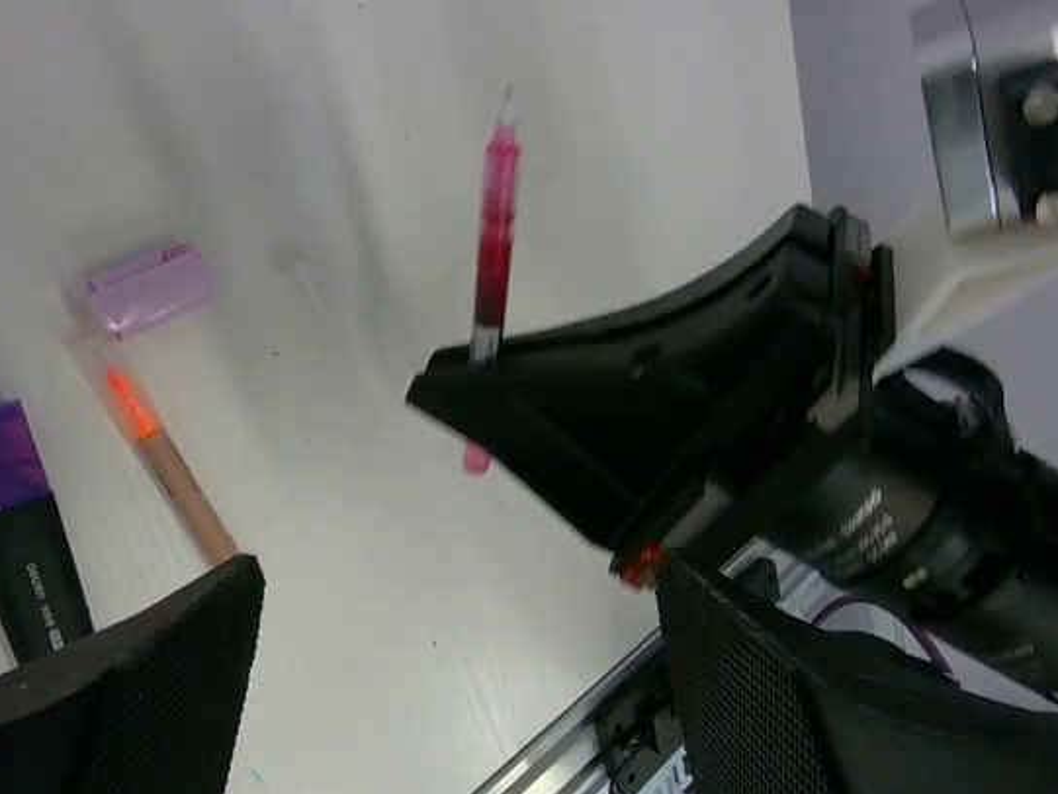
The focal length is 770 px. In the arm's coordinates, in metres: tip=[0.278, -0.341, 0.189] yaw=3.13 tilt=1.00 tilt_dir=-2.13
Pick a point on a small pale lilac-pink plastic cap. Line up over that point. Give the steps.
Small pale lilac-pink plastic cap: at (149, 290)
Spot straight below the gripper: (167, 495)
Error right in the image ≈ -0.008 m
Error up in the image ≈ 0.072 m
Image right, in the arm's axes = (cos(yaw), sin(yaw)) = (cos(3.13), sin(3.13)) = (-1.000, 0.012)
Image up, in the arm's axes = (-sin(yaw), cos(yaw)) = (-0.012, -1.000)
Move = error right × image right + error up × image up = -0.008 × (-1.000, 0.012) + 0.072 × (-0.012, -1.000) = (0.007, -0.072) m
Goal = tip + move = (0.278, -0.341) + (0.007, -0.072) = (0.285, -0.413) m
Distance to move = √(0.007² + (-0.072)²) = 0.072 m
Lined up before moving (within 0.02 m)? 0.072 ≥ 0.02, so no
